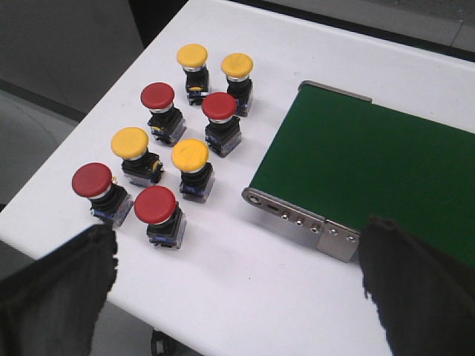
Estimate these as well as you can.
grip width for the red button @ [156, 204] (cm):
3.8
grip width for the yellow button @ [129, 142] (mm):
37
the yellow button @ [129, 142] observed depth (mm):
373
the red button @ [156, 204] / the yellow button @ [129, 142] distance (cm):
7.8
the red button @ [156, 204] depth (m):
0.335
